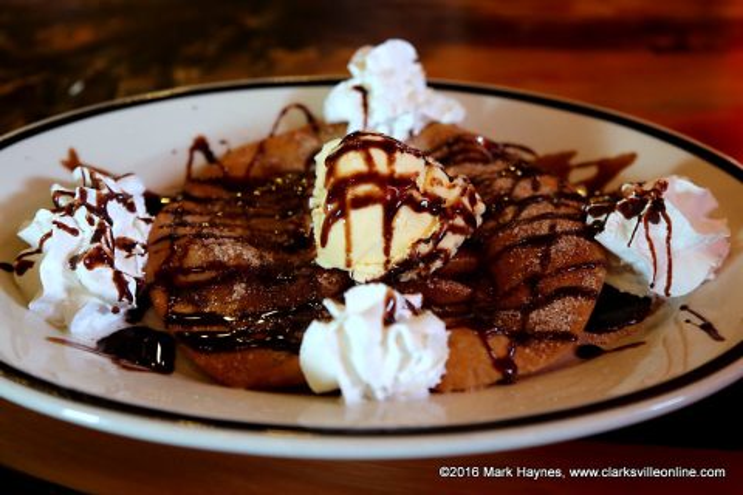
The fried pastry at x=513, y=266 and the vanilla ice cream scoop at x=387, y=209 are 0.05m apart.
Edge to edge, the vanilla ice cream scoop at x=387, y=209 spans 0.06m.
